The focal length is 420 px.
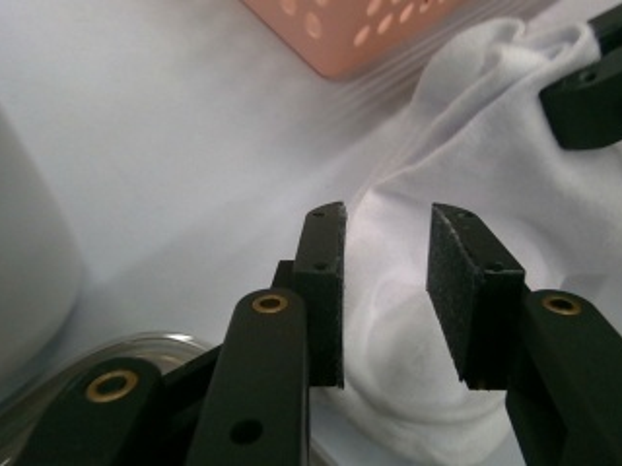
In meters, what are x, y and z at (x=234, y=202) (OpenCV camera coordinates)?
(-0.027, -0.011, 0.156)

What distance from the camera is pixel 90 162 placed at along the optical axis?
15.3 cm

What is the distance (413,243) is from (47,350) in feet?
0.357

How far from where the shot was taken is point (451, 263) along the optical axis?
0.260ft

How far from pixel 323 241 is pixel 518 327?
3.7 cm

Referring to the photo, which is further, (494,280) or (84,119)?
(84,119)

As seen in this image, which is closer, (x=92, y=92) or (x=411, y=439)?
(x=411, y=439)

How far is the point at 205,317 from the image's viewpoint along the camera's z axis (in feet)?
0.451

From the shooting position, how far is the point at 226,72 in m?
0.181

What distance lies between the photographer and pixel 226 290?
14.2cm

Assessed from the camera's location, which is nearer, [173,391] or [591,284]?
[173,391]

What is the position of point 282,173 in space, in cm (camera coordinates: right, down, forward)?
(-1.0, -2.3, 16.5)

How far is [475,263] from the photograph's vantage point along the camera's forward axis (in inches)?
2.71

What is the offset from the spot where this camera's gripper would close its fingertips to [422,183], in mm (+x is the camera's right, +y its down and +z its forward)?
(13, -16, 8)

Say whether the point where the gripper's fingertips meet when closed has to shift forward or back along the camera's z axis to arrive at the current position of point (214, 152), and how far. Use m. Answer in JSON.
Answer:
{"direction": "forward", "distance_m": 0.053}

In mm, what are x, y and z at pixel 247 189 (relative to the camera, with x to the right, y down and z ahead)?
(-23, -16, 159)

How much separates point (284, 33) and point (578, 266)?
0.150 meters

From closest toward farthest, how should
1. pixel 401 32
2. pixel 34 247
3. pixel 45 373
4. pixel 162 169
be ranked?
pixel 34 247
pixel 45 373
pixel 162 169
pixel 401 32

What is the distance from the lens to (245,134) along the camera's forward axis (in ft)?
0.556

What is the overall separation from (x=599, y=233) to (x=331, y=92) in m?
0.120

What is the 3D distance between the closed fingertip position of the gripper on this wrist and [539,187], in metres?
0.052

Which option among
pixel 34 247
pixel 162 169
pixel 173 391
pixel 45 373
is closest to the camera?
pixel 173 391

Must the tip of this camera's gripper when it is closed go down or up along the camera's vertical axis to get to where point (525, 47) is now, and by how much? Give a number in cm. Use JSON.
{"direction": "up", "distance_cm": 5.0}

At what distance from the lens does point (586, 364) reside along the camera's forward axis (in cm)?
5.2

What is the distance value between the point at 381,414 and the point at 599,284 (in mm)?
130

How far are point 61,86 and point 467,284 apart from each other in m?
0.163

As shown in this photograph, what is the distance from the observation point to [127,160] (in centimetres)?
15.5
